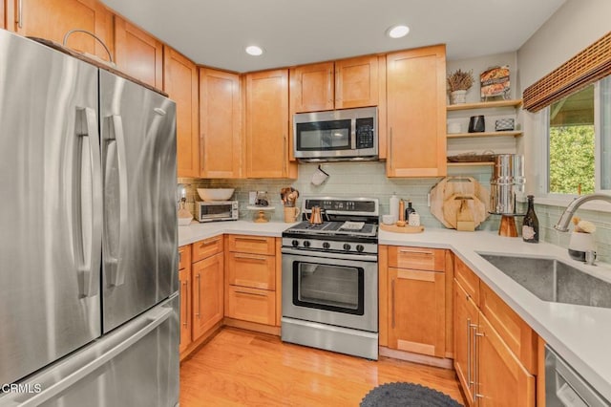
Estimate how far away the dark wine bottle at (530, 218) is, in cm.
193.3
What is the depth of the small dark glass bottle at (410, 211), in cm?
255.6
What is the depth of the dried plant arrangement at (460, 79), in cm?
239.0
